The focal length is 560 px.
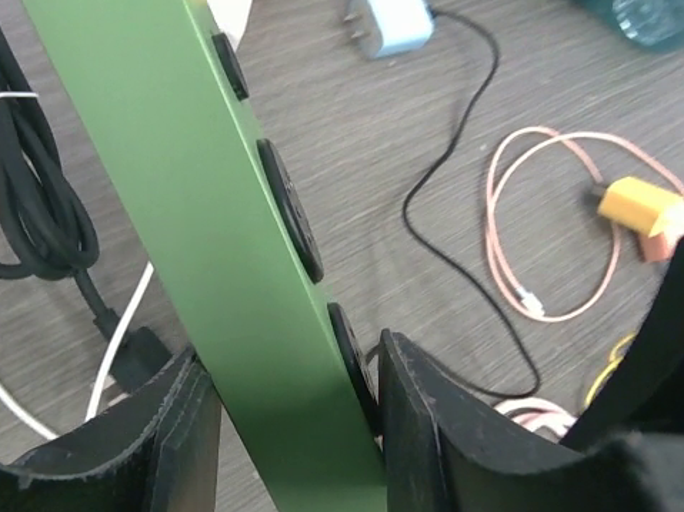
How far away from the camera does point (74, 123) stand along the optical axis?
303mm

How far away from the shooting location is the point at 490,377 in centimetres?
38.4

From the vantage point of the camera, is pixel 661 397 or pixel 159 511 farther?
pixel 661 397

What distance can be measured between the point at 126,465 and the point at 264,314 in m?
0.053

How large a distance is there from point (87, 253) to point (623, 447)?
186 mm

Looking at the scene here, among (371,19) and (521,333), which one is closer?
(371,19)

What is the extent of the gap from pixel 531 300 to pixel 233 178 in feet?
1.138

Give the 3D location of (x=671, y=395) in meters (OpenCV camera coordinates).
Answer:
(0.092, 0.039, 0.159)

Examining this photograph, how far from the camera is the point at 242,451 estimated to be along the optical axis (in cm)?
30.5

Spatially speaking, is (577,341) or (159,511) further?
(577,341)

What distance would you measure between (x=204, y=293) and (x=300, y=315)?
2.0 centimetres

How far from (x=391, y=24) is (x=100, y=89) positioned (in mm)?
312

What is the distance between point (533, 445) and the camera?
7.5 centimetres

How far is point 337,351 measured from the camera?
0.119 meters

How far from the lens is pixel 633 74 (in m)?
0.520

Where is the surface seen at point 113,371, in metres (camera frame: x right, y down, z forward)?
(-0.109, 0.055, 0.260)

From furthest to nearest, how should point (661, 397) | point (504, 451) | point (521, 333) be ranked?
1. point (521, 333)
2. point (661, 397)
3. point (504, 451)

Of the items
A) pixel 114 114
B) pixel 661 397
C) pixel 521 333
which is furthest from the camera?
pixel 521 333

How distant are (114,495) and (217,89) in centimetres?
7.0

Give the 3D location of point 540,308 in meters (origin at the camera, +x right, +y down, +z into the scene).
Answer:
(0.143, 0.039, 0.413)

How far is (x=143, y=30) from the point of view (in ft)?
0.316

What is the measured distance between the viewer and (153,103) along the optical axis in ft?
0.329

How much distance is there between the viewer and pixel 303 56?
0.375 metres
